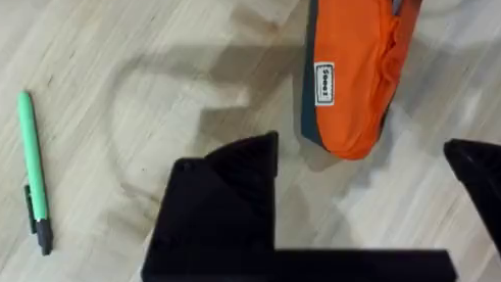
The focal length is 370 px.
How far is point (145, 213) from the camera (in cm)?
34.6
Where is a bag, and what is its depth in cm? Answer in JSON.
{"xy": [352, 55], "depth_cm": 29.5}
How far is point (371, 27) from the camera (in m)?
0.279
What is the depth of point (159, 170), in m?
0.347
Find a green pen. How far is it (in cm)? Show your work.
Pixel: (33, 163)
Edge pixels: (21, 92), (44, 254)
Apparent size = sqrt((44 - 21)**2 + (254 - 92)**2) = 164 px
True size ~ 14.3 cm
Depth = focal length * true size / apparent size = 370 * 14.3 / 164 = 32.3 cm
